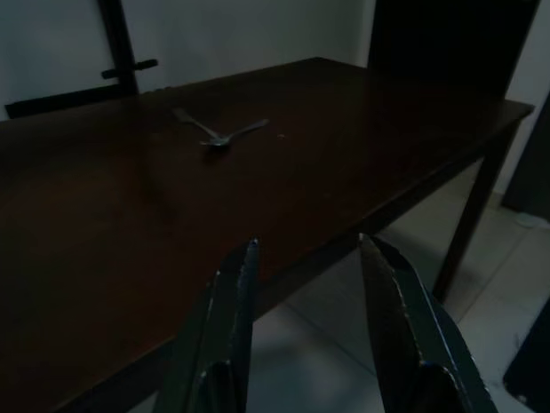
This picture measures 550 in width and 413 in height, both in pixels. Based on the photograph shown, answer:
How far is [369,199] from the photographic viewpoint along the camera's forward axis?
0.449 m

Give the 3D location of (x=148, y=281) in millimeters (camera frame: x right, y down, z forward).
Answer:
(-115, 69, 333)

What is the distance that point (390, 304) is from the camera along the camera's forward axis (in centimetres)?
8.4

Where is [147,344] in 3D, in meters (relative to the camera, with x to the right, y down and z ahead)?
(-0.097, 0.105, 0.279)

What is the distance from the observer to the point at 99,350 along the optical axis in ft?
0.901

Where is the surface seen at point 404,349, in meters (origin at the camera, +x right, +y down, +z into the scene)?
(0.026, 0.029, 0.074)

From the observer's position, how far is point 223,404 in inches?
2.65

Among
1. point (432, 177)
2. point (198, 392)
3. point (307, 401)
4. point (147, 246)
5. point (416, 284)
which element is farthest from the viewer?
point (307, 401)

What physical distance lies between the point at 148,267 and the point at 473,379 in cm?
32.6

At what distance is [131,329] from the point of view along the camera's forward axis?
290mm

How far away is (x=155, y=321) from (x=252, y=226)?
0.149 metres

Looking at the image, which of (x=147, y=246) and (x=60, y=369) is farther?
(x=147, y=246)

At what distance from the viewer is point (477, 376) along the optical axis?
65 millimetres

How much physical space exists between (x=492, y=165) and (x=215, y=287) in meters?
0.904

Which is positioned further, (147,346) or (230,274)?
(147,346)

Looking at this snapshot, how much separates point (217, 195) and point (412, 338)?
1.328 feet

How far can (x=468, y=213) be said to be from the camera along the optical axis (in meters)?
0.909

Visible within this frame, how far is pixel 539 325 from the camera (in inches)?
36.73

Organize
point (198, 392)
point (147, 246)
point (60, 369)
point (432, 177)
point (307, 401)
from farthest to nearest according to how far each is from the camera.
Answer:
1. point (307, 401)
2. point (432, 177)
3. point (147, 246)
4. point (60, 369)
5. point (198, 392)

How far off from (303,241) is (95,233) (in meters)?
0.225

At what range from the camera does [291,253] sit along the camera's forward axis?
36.7 centimetres

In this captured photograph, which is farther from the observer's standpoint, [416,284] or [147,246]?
[147,246]

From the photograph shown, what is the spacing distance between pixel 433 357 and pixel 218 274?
5.0 centimetres
